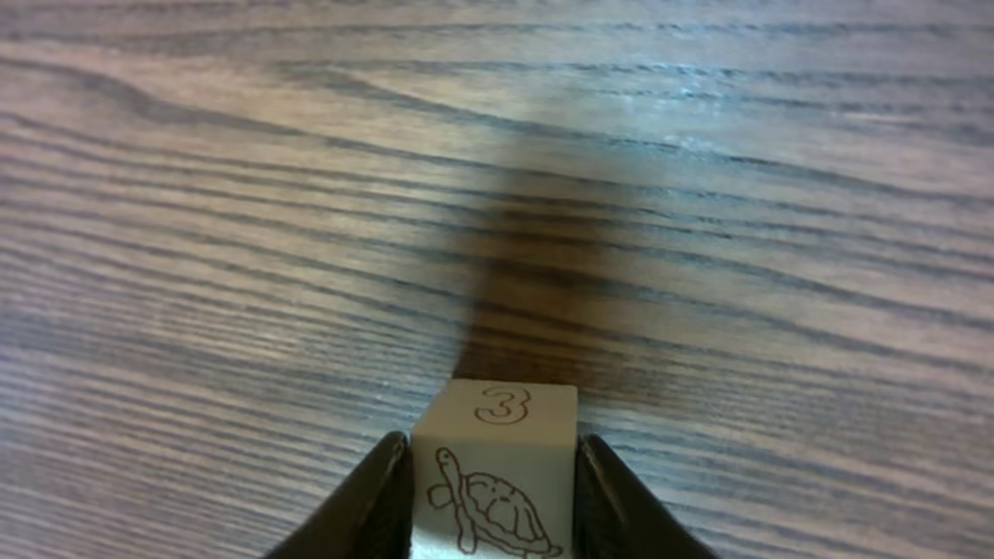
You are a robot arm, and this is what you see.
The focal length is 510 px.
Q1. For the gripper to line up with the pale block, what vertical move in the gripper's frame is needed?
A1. 7 mm up

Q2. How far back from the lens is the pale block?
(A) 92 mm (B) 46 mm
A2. A

